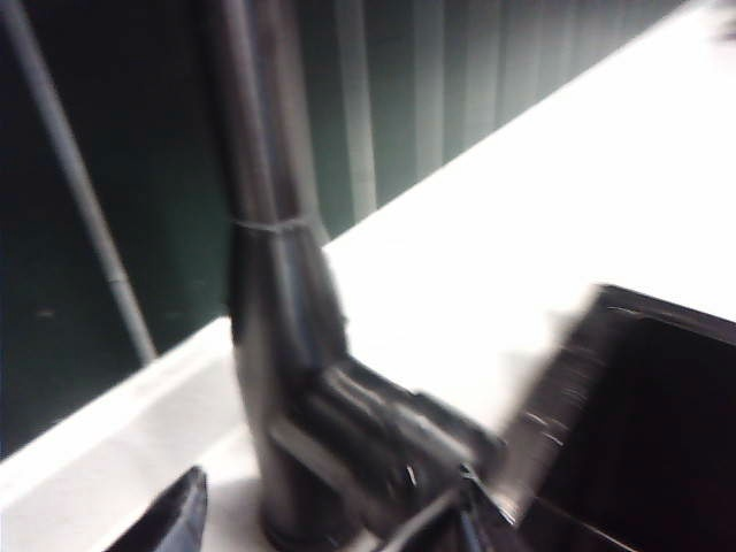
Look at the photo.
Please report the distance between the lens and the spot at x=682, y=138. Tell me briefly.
It's roughly 57.0cm from the lens.

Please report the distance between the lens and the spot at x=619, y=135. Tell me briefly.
It's roughly 58.9cm from the lens.

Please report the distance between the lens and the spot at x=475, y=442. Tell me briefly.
It's roughly 14.7cm from the lens.

